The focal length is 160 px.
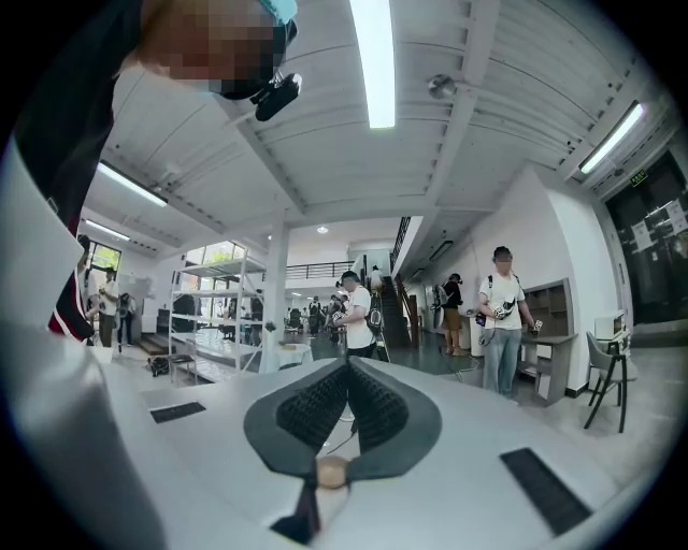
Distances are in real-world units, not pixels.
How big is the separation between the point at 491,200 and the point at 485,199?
165 millimetres

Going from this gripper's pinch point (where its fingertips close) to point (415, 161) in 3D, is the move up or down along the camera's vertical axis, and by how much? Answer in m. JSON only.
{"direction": "up", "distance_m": 1.606}

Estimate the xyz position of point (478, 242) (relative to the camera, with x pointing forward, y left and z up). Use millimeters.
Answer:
(2965, -2872, 781)

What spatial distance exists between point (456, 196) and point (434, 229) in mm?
1226

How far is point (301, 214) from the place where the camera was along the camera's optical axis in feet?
8.72

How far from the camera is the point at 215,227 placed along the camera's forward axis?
2959 mm

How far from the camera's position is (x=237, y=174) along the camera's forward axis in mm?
1868

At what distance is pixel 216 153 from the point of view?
1438mm

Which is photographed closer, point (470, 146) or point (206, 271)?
point (470, 146)

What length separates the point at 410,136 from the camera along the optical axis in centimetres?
146.2

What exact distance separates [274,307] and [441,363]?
300.1 cm

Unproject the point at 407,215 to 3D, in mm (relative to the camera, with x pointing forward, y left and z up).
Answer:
(2627, -1038, 1084)

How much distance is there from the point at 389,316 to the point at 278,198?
16.311 feet

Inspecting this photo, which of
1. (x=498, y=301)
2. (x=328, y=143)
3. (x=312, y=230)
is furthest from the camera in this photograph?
(x=312, y=230)

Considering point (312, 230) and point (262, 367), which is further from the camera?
point (312, 230)

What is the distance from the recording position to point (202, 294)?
8.140 ft

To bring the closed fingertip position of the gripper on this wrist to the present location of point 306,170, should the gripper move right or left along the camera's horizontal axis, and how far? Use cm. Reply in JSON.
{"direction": "left", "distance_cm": 56.4}

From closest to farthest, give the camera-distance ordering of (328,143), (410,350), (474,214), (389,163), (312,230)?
(328,143), (389,163), (474,214), (410,350), (312,230)

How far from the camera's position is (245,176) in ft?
6.37

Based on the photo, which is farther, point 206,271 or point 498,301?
point 206,271

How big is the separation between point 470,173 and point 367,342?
2.80 meters

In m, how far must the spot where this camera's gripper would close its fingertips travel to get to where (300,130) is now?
2.19

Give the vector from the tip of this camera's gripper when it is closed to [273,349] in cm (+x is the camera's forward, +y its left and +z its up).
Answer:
(187.3, 100.0, -92.2)

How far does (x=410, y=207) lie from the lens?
7.963 feet

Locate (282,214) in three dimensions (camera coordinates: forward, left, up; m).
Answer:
(2.821, 1.242, 1.195)

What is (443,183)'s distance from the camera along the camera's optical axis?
74.73 inches

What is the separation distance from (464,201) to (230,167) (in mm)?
3808
